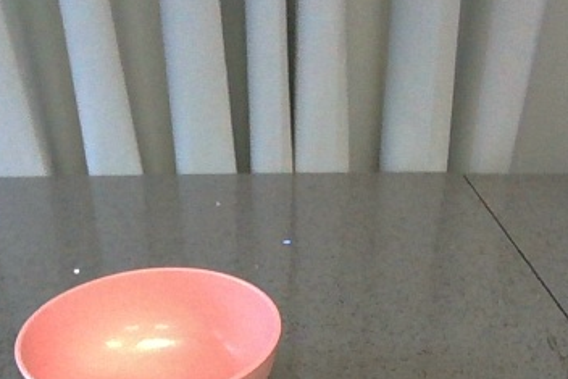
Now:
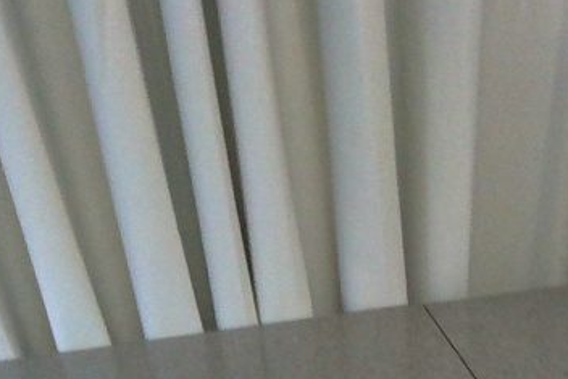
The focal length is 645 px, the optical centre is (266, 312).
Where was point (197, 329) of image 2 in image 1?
[231, 170]
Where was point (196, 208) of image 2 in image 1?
[245, 39]
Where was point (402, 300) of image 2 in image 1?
[441, 168]
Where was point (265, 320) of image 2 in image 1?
[300, 169]
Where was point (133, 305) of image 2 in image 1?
[168, 139]
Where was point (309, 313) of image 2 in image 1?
[345, 168]
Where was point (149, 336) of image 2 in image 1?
[181, 171]
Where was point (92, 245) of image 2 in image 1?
[135, 68]
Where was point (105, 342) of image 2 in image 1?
[137, 172]
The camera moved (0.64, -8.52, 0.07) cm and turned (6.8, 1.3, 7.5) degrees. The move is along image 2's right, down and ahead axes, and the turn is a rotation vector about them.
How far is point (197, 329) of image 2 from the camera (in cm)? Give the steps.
Match in image 1: (231, 170)
Lens distortion: small
Without the rotation = (231, 170) rotated by (-6.8, -1.3, -7.5) degrees = (204, 255)
Disparity in y = 255 - 329 = -74 px
Pixels from centre = 255 - 312 = -57 px
Depth = (focal length * move down - pixels from centre * move ahead) / disparity = (645 * (-8.52) - (-57) * 0.07) / (-74) = (-5495.4 - (-3.99)) / (-74) = -5491.41 / (-74) = 74.2 cm
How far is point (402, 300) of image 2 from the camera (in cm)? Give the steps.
Match in image 1: (441, 168)
Lens distortion: small
Without the rotation = (441, 168) rotated by (-6.8, -1.3, -7.5) degrees = (407, 227)
Disparity in y = 227 - 300 = -73 px
Pixels from centre = 227 - 312 = -85 px
Depth = (focal length * move down - pixels from centre * move ahead) / disparity = (645 * (-8.52) - (-85) * 0.07) / (-73) = (-5495.4 - (-5.95)) / (-73) = -5489.45 / (-73) = 75.2 cm
